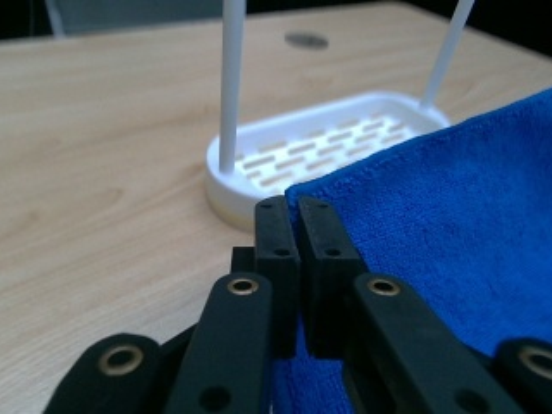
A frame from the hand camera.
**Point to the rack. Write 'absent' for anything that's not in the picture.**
[319, 150]

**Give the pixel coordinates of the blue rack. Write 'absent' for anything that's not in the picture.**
absent

